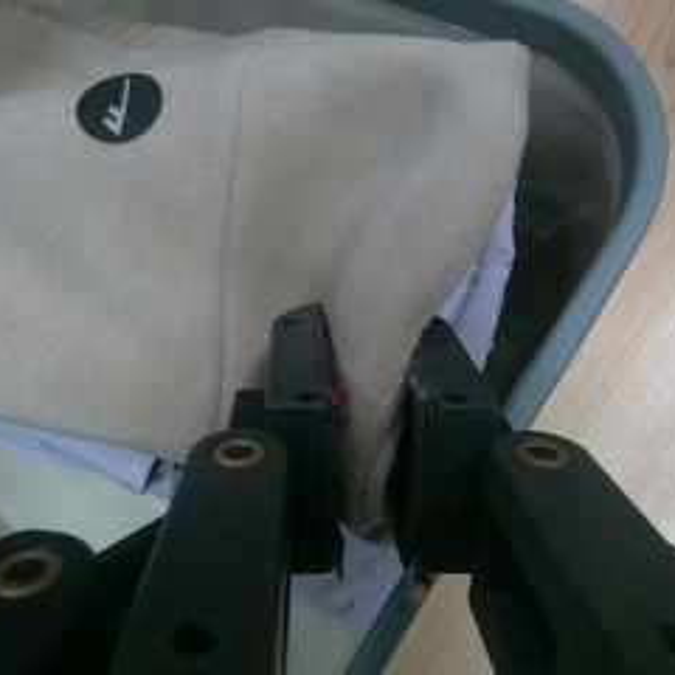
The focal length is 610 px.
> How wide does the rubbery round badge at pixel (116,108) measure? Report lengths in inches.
0.8 inches
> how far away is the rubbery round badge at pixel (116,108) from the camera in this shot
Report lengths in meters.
0.148 meters
